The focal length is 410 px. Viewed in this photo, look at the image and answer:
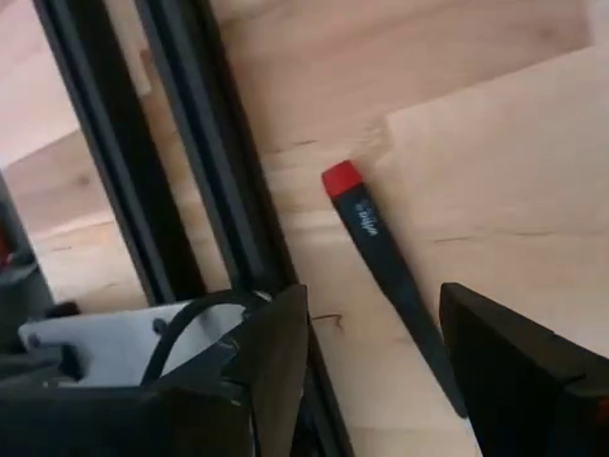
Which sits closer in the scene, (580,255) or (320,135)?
(580,255)

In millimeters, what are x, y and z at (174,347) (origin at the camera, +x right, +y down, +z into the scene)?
(-59, 54, 191)

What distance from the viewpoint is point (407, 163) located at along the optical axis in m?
0.143

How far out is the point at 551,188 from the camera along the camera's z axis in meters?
0.124

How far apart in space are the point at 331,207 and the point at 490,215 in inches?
2.31

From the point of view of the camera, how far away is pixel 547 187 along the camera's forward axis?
125 mm

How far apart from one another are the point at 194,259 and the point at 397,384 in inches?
4.24

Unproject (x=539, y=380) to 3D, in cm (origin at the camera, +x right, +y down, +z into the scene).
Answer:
(3.6, 2.3, 5.9)

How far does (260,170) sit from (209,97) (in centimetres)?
3.4

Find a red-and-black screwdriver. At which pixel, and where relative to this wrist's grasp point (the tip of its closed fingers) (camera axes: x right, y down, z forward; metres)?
(386, 279), offset (0.012, -0.001, 0.045)

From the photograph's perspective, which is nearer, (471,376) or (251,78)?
(471,376)

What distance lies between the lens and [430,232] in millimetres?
146

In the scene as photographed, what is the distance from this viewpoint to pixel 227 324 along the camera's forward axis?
180 millimetres

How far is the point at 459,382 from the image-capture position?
87 mm

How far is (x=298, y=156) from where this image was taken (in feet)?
0.534

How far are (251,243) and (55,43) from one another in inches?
4.70

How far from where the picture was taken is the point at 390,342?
0.167 meters

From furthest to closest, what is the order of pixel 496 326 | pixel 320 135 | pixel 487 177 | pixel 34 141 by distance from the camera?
1. pixel 34 141
2. pixel 320 135
3. pixel 487 177
4. pixel 496 326
